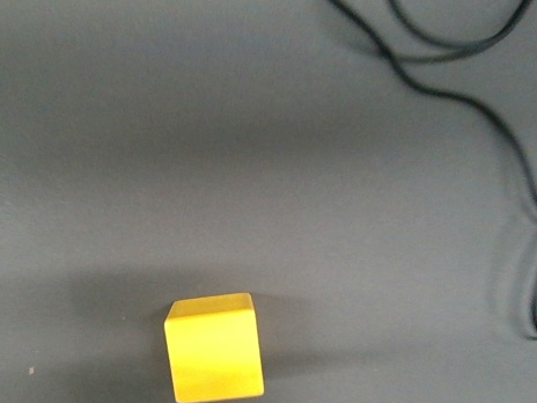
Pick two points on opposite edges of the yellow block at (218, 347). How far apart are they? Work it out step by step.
Actual size ≈ 4.8 cm
Opposite edges: (170, 354), (257, 343)
Apparent size = sqrt((257 - 170)^2 + (354 - 343)^2) = 88 px
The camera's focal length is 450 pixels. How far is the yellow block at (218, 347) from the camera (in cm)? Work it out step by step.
Depth = focal length * actual size / apparent size = 450 * 4.8 / 88 = 24.5 cm
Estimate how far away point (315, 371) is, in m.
0.30
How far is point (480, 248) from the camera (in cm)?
28.5
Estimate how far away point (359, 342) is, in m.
0.30
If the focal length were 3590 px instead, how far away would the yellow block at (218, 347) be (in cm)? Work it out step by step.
Depth = focal length * actual size / apparent size = 3590 * 4.8 / 88 = 195.8 cm
